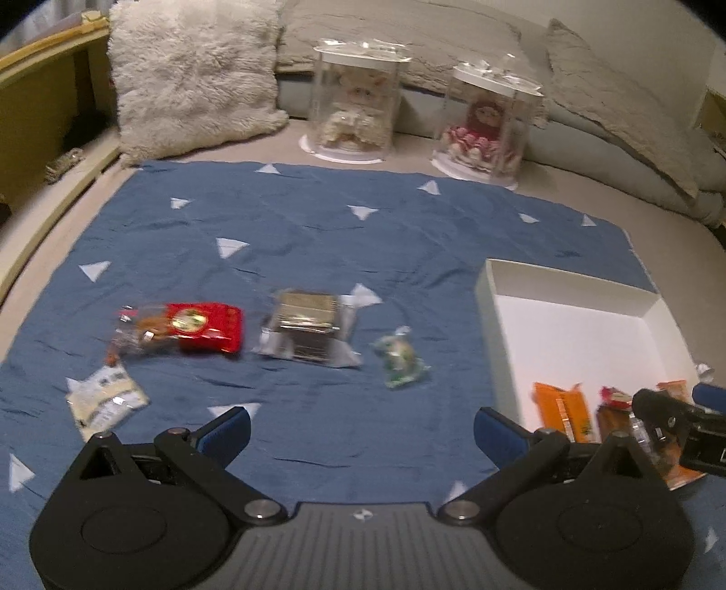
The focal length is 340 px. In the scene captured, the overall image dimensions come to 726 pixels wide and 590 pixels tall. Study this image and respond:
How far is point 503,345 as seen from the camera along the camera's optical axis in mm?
291

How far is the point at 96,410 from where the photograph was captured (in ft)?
0.71

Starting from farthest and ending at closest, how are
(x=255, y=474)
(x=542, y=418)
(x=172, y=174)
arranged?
(x=172, y=174) > (x=542, y=418) > (x=255, y=474)

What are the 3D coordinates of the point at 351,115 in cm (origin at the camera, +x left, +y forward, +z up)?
(2.1, 54.3, 40.5)

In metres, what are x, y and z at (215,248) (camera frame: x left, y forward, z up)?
(0.175, 0.368, 0.098)

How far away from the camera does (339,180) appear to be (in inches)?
19.71

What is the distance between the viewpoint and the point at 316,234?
41.5 centimetres

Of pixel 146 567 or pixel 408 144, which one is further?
pixel 408 144

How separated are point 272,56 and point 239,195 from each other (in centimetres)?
39.8

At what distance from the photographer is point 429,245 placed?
0.42 m

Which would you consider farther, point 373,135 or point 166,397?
point 373,135

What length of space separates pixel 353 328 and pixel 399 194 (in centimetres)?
26.5

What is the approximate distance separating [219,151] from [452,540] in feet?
2.29

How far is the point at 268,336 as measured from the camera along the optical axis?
0.30 meters

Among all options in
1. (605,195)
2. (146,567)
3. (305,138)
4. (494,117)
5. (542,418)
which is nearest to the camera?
(146,567)

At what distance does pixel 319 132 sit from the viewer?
0.58m

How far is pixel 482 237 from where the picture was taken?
1.471 feet

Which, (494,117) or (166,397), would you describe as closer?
(166,397)

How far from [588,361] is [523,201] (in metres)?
0.33

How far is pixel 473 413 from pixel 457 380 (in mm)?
37

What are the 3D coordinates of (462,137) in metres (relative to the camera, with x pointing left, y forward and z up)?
(-0.204, 0.586, 0.393)

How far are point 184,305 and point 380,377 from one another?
0.20m

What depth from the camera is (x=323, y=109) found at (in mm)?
554
